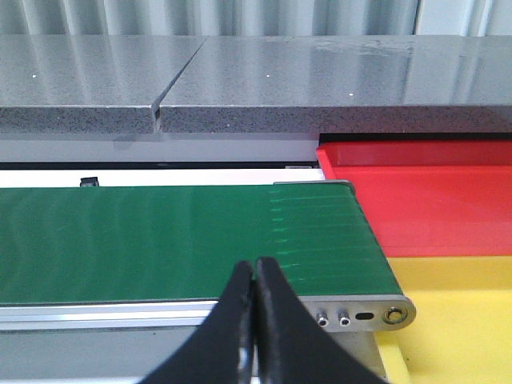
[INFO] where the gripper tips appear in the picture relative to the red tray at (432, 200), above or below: Below
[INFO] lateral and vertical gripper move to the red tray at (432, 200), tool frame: Right by 21.2cm / down by 11.9cm
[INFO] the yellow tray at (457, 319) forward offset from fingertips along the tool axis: 16.6cm
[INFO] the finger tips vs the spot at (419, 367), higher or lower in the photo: Higher
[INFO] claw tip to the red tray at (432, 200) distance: 42.5cm
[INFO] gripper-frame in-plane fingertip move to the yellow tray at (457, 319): Right by 16.1cm / down by 14.6cm
